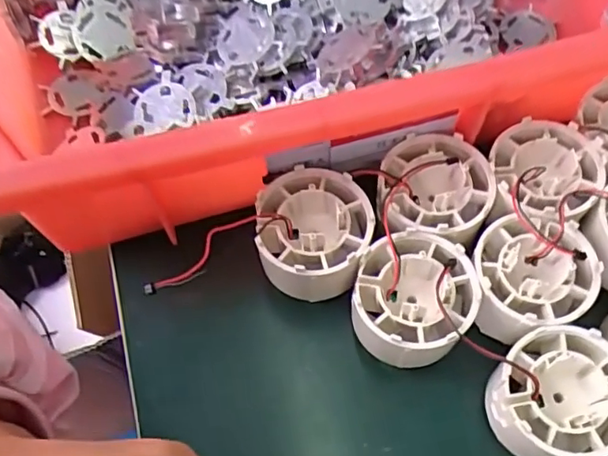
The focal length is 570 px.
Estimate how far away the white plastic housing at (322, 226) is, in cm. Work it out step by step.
Opposite edges: (314, 167), (314, 302)
Actual span ≈ 6.1 cm
Span in pixels = 302 - 167 = 135 px
Distance from the camera = focal length · actual span / span in pixels = 570 · 6.1 / 135 = 25.8 cm
